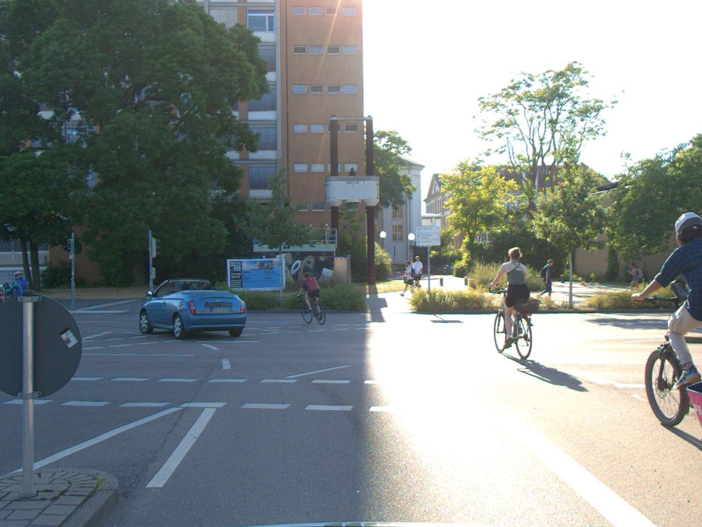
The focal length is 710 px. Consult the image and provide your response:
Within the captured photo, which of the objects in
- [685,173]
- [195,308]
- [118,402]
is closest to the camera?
[118,402]

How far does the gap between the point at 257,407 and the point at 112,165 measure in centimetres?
3440

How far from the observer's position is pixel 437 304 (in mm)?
28968

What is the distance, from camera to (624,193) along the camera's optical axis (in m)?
36.7

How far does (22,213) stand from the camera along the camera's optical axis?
36795 mm

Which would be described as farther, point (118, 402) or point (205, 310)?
point (205, 310)

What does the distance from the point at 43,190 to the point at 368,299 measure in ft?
59.4

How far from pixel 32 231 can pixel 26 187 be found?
11.3 feet

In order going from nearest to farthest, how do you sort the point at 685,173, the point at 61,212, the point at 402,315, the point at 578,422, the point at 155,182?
the point at 578,422 → the point at 402,315 → the point at 685,173 → the point at 61,212 → the point at 155,182

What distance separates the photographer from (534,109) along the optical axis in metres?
56.3

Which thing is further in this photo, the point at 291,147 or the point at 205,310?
the point at 291,147

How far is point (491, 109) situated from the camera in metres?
61.1

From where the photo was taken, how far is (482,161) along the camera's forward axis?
192ft

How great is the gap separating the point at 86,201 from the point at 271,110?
3274 centimetres

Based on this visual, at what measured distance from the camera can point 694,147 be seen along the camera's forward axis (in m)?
35.2

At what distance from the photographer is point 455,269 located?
69.5 metres

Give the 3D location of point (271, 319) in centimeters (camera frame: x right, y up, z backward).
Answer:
(-273, -185, -2433)

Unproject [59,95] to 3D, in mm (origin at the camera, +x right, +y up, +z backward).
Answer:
(-16043, 8767, -38667)

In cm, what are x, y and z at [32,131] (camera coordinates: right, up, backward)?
(-1791, 704, -3962)

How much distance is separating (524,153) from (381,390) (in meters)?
58.5

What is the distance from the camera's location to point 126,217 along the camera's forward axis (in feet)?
130

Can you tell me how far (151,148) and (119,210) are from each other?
12.6ft

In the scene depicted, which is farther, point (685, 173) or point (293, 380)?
point (685, 173)
